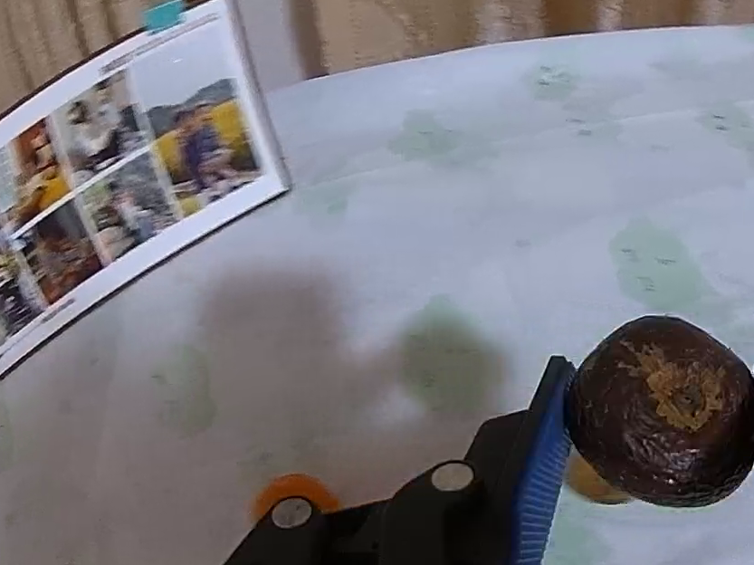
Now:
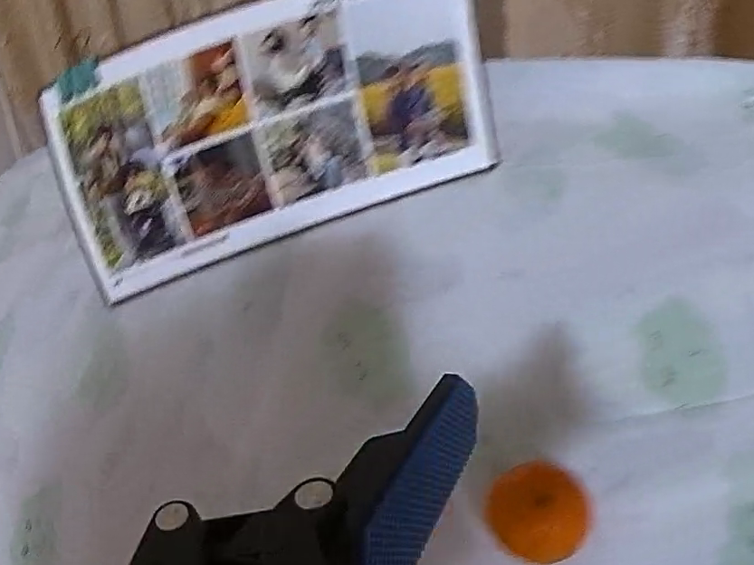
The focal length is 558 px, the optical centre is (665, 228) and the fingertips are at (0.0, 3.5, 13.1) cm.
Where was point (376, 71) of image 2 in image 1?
[165, 122]
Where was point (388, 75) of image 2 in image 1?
[177, 123]
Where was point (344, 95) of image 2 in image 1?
[142, 149]
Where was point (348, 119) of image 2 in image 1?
[149, 170]
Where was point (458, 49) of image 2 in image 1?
[234, 84]
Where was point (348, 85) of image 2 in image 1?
[144, 140]
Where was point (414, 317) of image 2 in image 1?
[220, 350]
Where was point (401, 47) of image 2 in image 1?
[184, 93]
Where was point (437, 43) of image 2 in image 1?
[215, 83]
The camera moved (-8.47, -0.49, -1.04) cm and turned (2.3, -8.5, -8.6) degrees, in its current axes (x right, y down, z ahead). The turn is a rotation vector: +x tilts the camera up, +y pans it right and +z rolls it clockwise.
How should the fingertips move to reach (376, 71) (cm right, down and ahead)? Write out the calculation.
In image 1: (165, 122)
Lens distortion: too large to triangulate
Estimated depth ≈ 28.9 cm
Right of the camera ≈ -17.2 cm
Down from the camera ≈ -9.3 cm
Offset = (right, down, depth) − fingertips = (-17.2, -9.3, 28.9) − (0.0, 3.5, 13.1) = (-17.2, -12.8, 15.8) cm
If I closed now, would that point be between the fingertips? no
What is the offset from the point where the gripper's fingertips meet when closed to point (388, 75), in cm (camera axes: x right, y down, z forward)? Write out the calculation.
In image 1: (177, 123)
Lens distortion: too large to triangulate
Estimated depth ≈ 29.5 cm
Right of the camera ≈ -16.6 cm
Down from the camera ≈ -9.2 cm
Offset = (right, down, depth) − fingertips = (-16.6, -9.2, 29.5) − (0.0, 3.5, 13.1) = (-16.6, -12.7, 16.4) cm
If I closed now, would that point be between the fingertips? no
